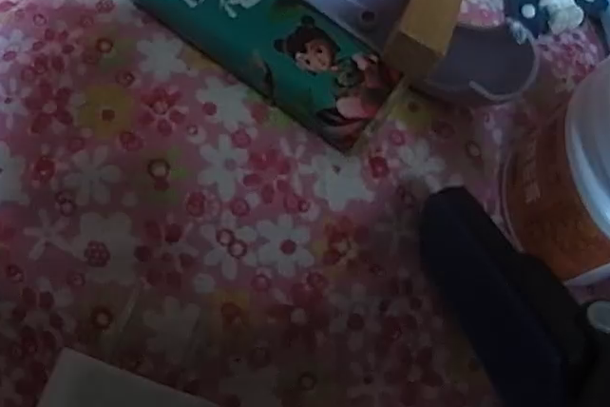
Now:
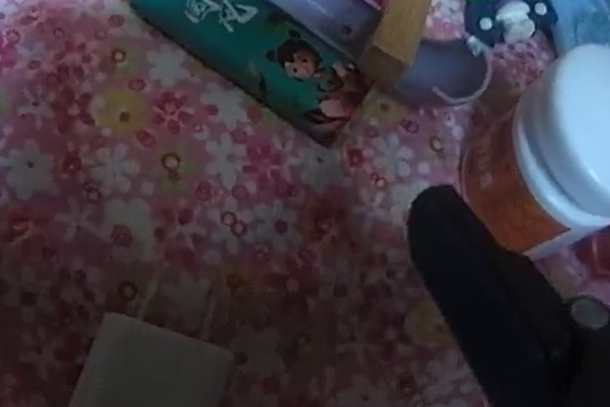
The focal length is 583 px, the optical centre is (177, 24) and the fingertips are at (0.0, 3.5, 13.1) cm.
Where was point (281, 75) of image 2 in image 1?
[291, 67]
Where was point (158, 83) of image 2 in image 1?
[149, 77]
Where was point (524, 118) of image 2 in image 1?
[579, 120]
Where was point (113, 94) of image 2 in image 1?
[96, 89]
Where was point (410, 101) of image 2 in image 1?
[444, 99]
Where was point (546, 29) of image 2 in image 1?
[595, 18]
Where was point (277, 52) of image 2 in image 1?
[287, 41]
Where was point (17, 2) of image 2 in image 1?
out of view
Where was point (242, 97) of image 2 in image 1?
[246, 93]
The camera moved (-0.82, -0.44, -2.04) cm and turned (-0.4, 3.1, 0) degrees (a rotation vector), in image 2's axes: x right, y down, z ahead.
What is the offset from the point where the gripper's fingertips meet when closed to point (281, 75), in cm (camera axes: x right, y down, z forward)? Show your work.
Match in image 1: (291, 67)
Lens distortion: small
Corrected for the turn = (291, 67) rotated by (0.4, -3.1, 0) degrees = (259, 63)
Parallax in x = 259 - 281 = -22 px
Pixels from centre = 259 - 177 = 82 px
Depth = (focal length * move right - pixels from centre * move ahead) / parallax = (583 * (-0.82) - 82 * (-2.04)) / (-22) = (-478.06 - (-167.28)) / (-22) = -310.78 / (-22) = 14.1 cm
Right of the camera = (x - centre x) * depth / focal length = (281 - 177) * 14.1 / 583 = 2.5 cm
Down from the camera = (y - centre y) * depth / focal length = (75 - 24) * 14.1 / 583 = 1.2 cm
From the fingertips = (right, down, depth) - fingertips = (2.5, 1.2, 14.1) - (0.0, 3.5, 13.1) = (2.5, -2.3, 1.0) cm
Between the fingers? no
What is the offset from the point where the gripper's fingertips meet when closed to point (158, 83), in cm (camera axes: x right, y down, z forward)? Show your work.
Match in image 1: (149, 77)
Lens distortion: small
Corrected for the turn = (149, 77) rotated by (0.4, -3.1, 0) degrees = (117, 73)
Parallax in x = 117 - 158 = -41 px
Pixels from centre = 117 - 177 = -60 px
Depth = (focal length * move right - pixels from centre * move ahead) / parallax = (583 * (-0.82) - (-60) * (-2.04)) / (-41) = (-478.06 - 122.4) / (-41) = -600.46 / (-41) = 14.6 cm
Right of the camera = (x - centre x) * depth / focal length = (158 - 177) * 14.6 / 583 = -0.5 cm
Down from the camera = (y - centre y) * depth / focal length = (83 - 24) * 14.6 / 583 = 1.5 cm
From the fingertips = (right, down, depth) - fingertips = (-0.5, 1.5, 14.6) - (0.0, 3.5, 13.1) = (-0.5, -2.0, 1.5) cm
Between the fingers? no
